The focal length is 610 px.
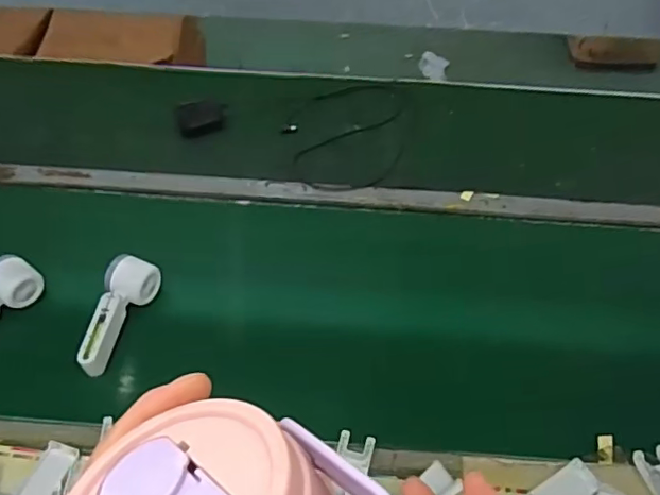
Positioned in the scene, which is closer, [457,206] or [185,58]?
[457,206]

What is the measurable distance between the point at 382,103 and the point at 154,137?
0.417 m

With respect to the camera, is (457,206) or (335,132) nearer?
(457,206)

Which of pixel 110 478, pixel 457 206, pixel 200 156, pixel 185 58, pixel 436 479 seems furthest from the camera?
pixel 185 58

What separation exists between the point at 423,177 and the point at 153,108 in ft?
1.577

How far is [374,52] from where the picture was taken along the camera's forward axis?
249.5cm

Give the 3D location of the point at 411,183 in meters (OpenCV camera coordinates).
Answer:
(0.138, -0.107, 1.035)

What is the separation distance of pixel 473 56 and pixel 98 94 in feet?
5.773

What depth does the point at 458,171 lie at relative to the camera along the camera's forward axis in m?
1.056

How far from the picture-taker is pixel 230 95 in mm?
1085

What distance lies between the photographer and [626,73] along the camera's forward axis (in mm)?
2390

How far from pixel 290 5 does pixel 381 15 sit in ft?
0.149

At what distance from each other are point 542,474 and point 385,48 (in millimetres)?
2096

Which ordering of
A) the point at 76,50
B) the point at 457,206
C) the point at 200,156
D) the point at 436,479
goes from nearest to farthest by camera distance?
the point at 436,479
the point at 457,206
the point at 200,156
the point at 76,50

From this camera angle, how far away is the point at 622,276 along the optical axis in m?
1.058

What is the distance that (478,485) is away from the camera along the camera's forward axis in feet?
0.980

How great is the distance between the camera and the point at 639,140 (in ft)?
3.759

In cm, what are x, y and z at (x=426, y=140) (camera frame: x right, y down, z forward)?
(16.5, -18.2, 105.6)

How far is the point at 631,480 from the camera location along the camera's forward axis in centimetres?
66.7

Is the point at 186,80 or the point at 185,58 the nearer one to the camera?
the point at 186,80

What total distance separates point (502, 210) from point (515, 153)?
160 millimetres

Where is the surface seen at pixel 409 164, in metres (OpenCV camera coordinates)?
(0.135, -0.141, 1.042)

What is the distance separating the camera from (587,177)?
1.064 meters
